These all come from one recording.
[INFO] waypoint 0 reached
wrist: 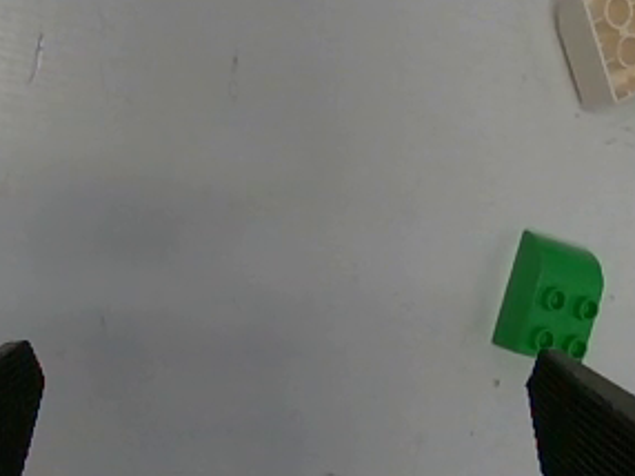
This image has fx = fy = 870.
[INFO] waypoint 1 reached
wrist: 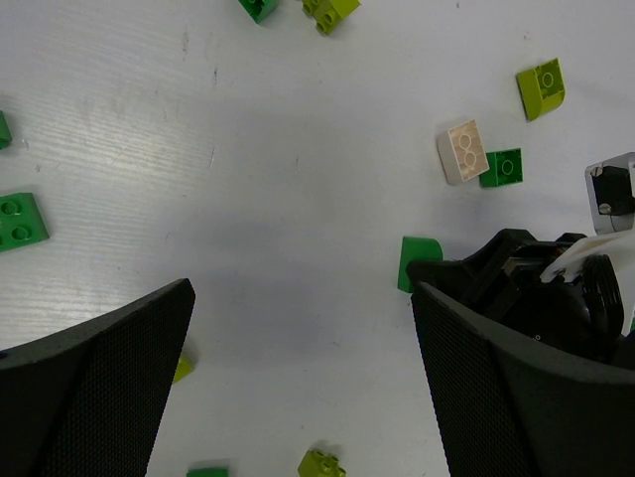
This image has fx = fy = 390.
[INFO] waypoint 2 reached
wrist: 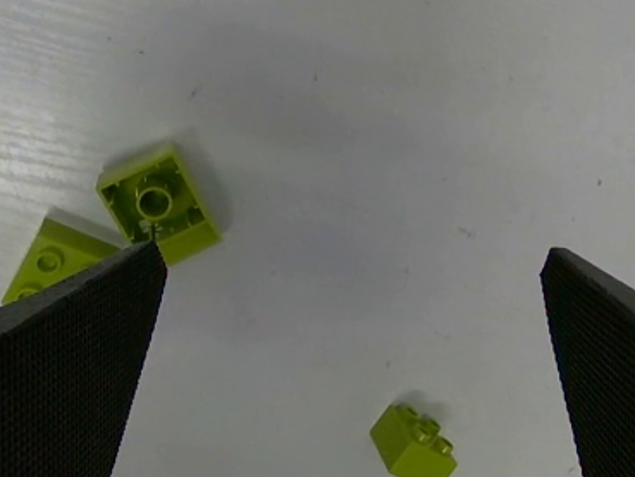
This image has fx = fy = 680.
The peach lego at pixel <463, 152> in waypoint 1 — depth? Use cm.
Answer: about 33.2 centimetres
